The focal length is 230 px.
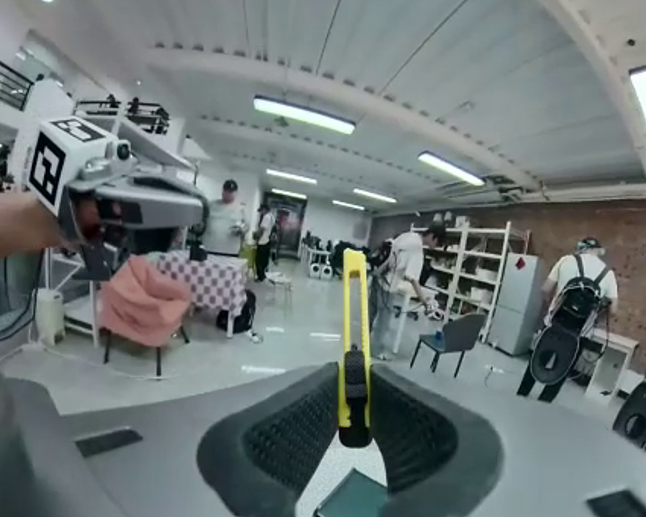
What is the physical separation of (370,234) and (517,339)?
4.247m

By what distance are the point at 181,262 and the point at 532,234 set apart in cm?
547.8

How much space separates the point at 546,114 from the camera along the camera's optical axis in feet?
5.183

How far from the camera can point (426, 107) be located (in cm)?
237.8

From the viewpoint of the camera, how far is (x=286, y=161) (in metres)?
5.686

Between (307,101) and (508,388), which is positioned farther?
(307,101)

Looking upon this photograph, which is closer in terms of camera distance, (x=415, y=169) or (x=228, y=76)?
(x=228, y=76)

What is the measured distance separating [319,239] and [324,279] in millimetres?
1195

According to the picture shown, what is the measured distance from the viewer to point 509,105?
1.745m

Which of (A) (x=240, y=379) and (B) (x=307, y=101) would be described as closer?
(A) (x=240, y=379)

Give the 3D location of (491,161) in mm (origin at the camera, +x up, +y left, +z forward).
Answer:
(1528, -2624, 2876)

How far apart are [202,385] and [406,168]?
5.092 metres

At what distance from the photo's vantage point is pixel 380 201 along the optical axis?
594.3cm

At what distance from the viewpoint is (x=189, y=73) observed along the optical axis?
2.494 metres

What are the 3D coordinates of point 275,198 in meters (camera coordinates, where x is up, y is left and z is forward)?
(1.567, 1.256, 5.946)

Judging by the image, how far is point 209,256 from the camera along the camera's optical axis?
2.847 meters

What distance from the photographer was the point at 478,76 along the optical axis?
1.574 m
